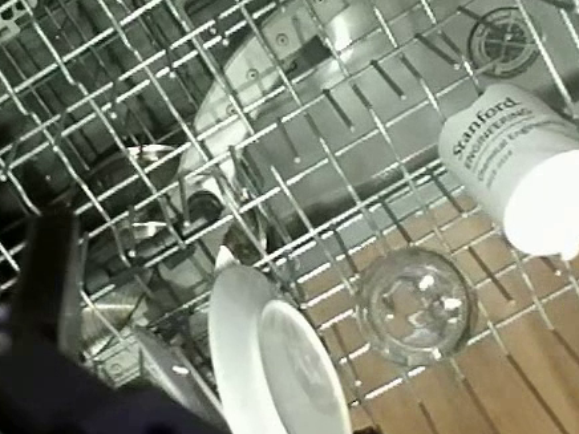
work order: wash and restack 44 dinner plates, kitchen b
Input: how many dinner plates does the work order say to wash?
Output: the work order says to wash 44 dinner plates.
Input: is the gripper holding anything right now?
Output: no, it doesn't look like the gripper is holding anything.
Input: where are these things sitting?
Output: they're in a metal wire dishwasher rack.
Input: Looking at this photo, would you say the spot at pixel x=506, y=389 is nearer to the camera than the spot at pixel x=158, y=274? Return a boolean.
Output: False
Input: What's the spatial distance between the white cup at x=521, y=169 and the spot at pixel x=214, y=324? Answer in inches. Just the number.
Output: 8.6
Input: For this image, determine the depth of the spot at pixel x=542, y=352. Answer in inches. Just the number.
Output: 59.3
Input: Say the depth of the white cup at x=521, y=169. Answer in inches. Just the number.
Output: 25.3
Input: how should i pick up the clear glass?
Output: gently, without squeezing too hard
